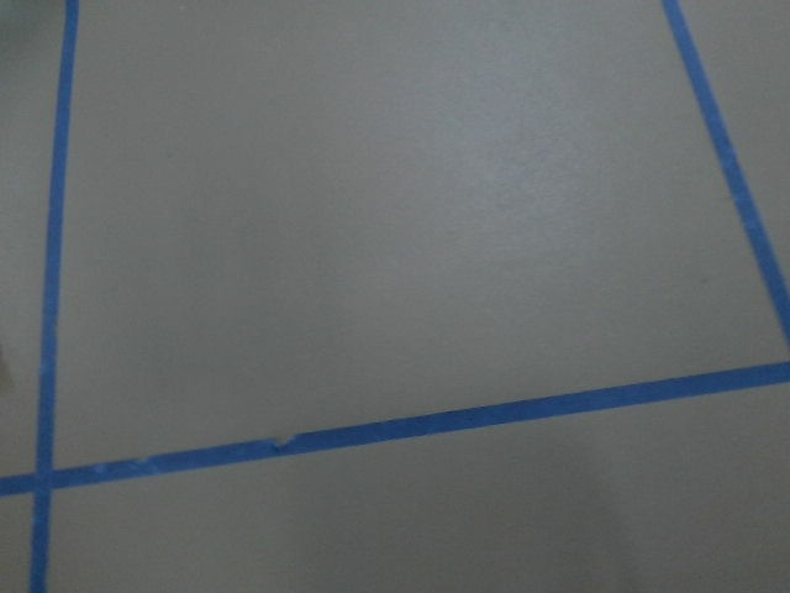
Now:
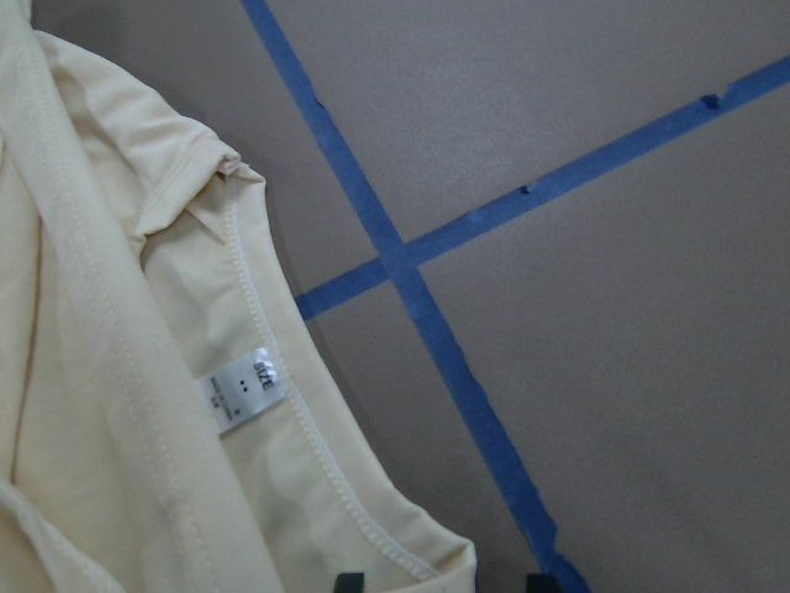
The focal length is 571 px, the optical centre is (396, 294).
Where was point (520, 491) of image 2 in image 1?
out of view
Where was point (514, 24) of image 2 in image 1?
[199, 322]
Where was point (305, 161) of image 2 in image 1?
[27, 378]
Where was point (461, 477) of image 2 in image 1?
out of view
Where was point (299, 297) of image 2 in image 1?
out of view
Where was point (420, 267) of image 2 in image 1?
[53, 491]
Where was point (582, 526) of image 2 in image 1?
out of view
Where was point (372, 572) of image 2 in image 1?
out of view
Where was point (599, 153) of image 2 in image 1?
[190, 453]
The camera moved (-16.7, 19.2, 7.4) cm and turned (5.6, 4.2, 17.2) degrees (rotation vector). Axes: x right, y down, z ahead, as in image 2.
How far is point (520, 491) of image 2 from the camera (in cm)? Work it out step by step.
Same point in image 1: out of view, so can't triangulate
Estimated depth ~ 16.4 cm
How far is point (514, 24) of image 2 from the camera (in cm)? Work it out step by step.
Same point in image 1: (199, 322)
Lens distortion: small
With the camera's turn undone = (199, 322) rotated by (-5.6, -4.2, -17.2) degrees = (175, 445)
Disparity in y = 445 - 24 = 421 px
Pixels from centre = 445 - 294 = 151 px
Depth = (focal length * move down - pixels from centre * move ahead) / disparity = (571 * 19.2 - 151 * 7.4) / 421 = (10963.2 - 1117.4) / 421 = 9845.8 / 421 = 23.4 cm
